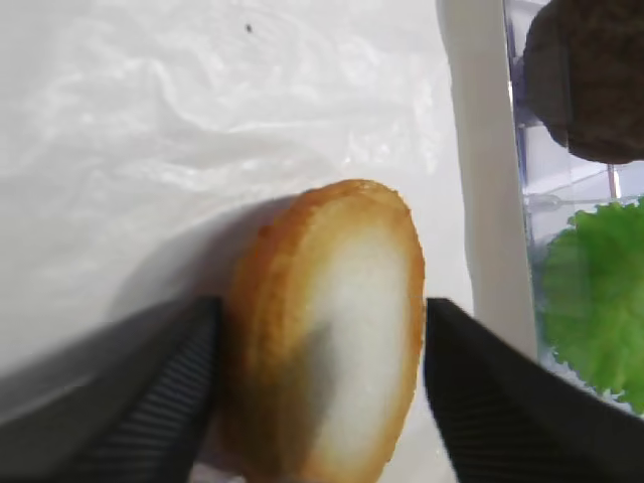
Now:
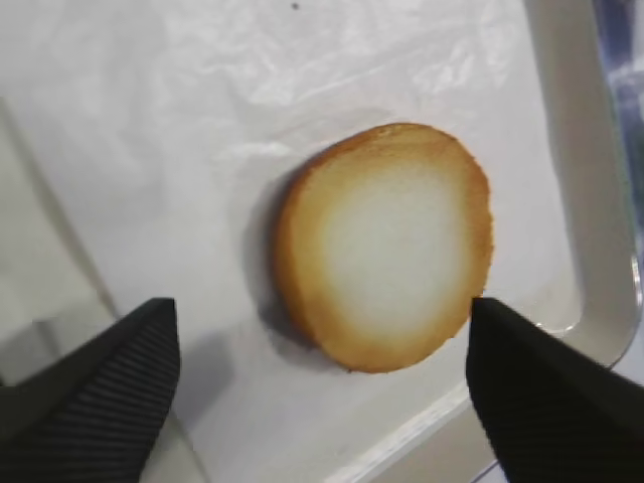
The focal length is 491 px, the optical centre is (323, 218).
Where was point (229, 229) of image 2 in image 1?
[123, 272]
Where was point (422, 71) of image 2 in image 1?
[364, 138]
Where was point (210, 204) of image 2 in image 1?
[103, 232]
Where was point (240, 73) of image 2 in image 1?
[175, 79]
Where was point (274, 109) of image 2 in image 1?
[207, 131]
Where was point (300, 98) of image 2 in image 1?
[239, 128]
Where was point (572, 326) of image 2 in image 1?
hidden
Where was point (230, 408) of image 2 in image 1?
out of view
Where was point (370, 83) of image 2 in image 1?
[315, 134]
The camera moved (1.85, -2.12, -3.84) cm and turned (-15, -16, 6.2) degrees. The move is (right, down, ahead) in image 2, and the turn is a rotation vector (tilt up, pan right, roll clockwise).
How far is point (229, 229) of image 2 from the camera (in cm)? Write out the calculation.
In image 1: (123, 272)
Lens distortion: small
With the camera's turn undone = (123, 272) rotated by (15, 16, -6.2) degrees = (270, 156)
Parallax in y = 156 − 229 = -73 px
Pixels from centre = 156 − 218 = -62 px
Depth = (focal length × move down − pixels from centre × move ahead) ÷ parallax = (491 × (-2.12) − (-62) × (-3.84)) ÷ (-73) = (-1040.92 − 238.08) ÷ (-73) = -1279 ÷ (-73) = 17.5 cm
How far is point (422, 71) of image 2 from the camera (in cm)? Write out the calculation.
In image 1: (364, 138)
Lens distortion: small
With the camera's turn undone = (364, 138) rotated by (15, 16, -6.2) degrees = (502, -27)
Parallax in y = -27 − 71 = -98 px
Pixels from centre = -27 − 218 = -245 px
Depth = (focal length × move down − pixels from centre × move ahead) ÷ parallax = (491 × (-2.12) − (-245) × (-3.84)) ÷ (-98) = (-1040.92 − 940.8) ÷ (-98) = -1981.72 ÷ (-98) = 20.2 cm
